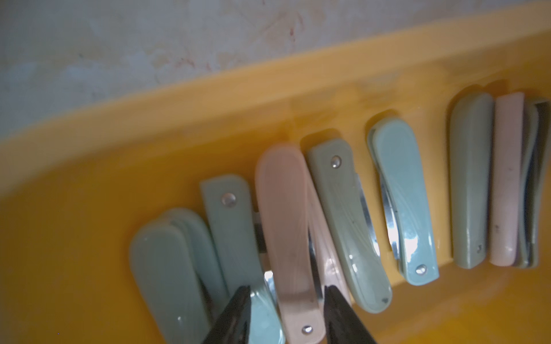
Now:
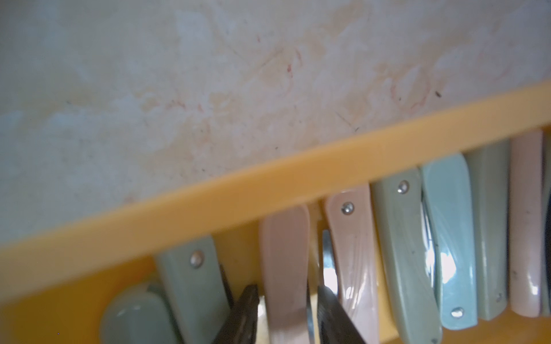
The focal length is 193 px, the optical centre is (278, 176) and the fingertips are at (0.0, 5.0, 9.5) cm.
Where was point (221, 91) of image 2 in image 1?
[228, 51]
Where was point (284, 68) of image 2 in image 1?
[287, 31]
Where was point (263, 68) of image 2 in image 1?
[268, 31]
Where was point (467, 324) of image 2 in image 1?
[430, 279]
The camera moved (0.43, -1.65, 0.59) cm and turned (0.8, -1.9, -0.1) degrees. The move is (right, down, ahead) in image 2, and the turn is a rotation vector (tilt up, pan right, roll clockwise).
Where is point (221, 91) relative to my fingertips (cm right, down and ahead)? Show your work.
In image 1: (228, 51)
Lens distortion: small
Without the rotation = (228, 51) rotated by (-0.8, 1.9, 0.1) degrees = (235, 56)
Parallax in y = 56 - 91 = -35 px
Pixels from centre = 56 - 176 = -120 px
Depth = (focal length · move down - pixels from centre · move ahead) / parallax = (193 · (-1.65) - (-120) · 0.59) / (-35) = (-318.45 - (-70.8)) / (-35) = -247.65 / (-35) = 7.1 cm
Right of the camera ≈ -2.1 cm
Down from the camera ≈ -2.9 cm
Offset = (right, down, depth) - fingertips = (-2.1, -2.9, 7.1) - (0.0, 5.0, 9.5) = (-2.1, -7.9, -2.4) cm
Would the fingertips close on that exact spot? no
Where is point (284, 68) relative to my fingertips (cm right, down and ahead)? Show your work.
In image 1: (287, 31)
Lens distortion: small, but non-square pixels can throw off triangulation
Estimated depth ≈ 7.8 cm
Right of the camera ≈ 0.2 cm
Down from the camera ≈ -4.2 cm
Offset = (right, down, depth) - fingertips = (0.2, -4.2, 7.8) - (0.0, 5.0, 9.5) = (0.2, -9.2, -1.7) cm
Would the fingertips close on that exact spot? no
